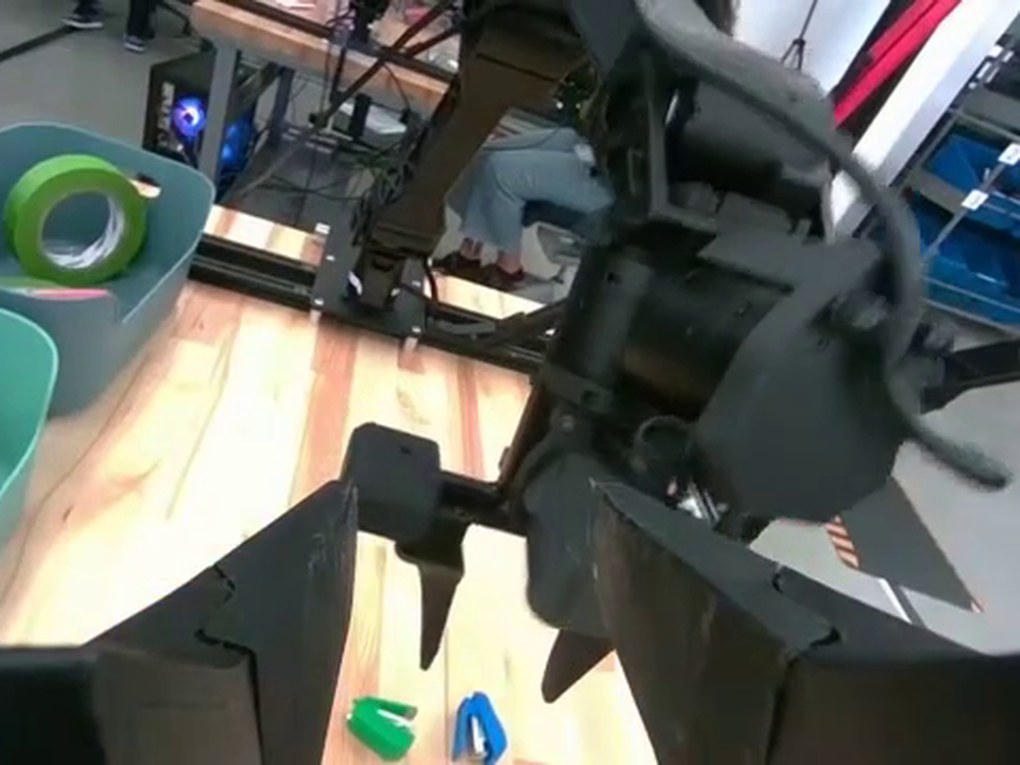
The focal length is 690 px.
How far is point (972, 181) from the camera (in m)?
3.84
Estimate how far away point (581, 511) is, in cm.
23.6
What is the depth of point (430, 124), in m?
0.57
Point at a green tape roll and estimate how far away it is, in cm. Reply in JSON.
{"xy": [66, 177], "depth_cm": 57.3}
